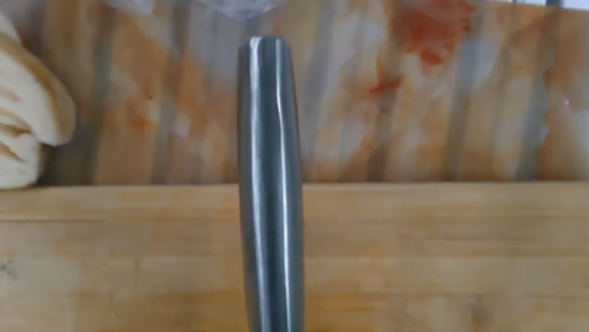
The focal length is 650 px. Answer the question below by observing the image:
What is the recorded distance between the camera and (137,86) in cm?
36.8

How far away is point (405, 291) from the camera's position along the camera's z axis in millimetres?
344

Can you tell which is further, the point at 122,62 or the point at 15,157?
the point at 122,62

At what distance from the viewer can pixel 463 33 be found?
14.19 inches

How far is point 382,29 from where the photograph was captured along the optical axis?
36.2 cm

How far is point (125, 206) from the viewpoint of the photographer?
1.145ft

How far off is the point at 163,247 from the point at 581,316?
8.82 inches

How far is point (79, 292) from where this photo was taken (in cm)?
35.0

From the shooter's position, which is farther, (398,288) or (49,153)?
(49,153)

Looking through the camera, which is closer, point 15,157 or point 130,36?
point 15,157

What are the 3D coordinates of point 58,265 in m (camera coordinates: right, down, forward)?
(-0.129, 0.054, 0.350)

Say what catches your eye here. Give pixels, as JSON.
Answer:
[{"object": "round metal knife handle", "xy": [269, 201]}]

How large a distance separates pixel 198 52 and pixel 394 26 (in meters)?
0.109

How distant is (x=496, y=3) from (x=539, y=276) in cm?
14.8

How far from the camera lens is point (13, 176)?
1.117 ft

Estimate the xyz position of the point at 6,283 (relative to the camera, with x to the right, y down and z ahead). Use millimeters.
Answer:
(-158, 65, 352)

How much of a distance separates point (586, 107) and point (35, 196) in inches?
11.93

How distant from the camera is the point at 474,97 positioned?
360 mm
